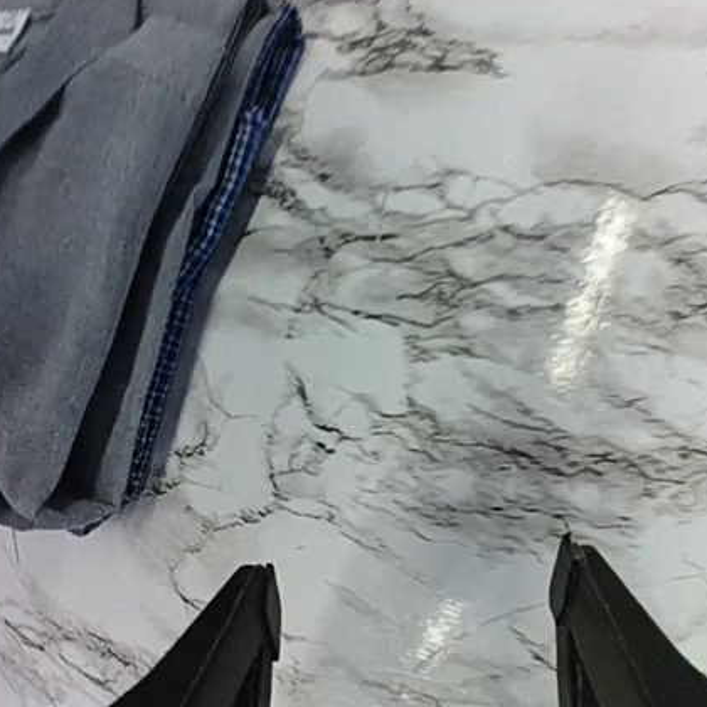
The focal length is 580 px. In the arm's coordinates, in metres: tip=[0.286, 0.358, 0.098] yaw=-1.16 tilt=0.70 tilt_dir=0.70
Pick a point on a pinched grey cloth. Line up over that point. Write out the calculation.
Pinched grey cloth: at (74, 116)
Where the gripper would land: (461, 515)
Offset right in the image ≈ -0.113 m
Offset up in the image ≈ 0.124 m
Image right, in the arm's axes = (cos(yaw), sin(yaw)) = (cos(-1.16), sin(-1.16)) = (0.399, -0.917)
Image up, in the arm's axes = (-sin(yaw), cos(yaw)) = (0.917, 0.399)
Move = offset right × image right + offset up × image up = -0.113 × (0.399, -0.917) + 0.124 × (0.917, 0.399) = (0.069, 0.153) m
New position = tip + move = (0.286, 0.358) + (0.069, 0.153) = (0.355, 0.511) m
Length of the move = √(0.069² + 0.153²) = 0.168 m
Lined up already (within 0.02 m)? 0.168 ≥ 0.02, so no
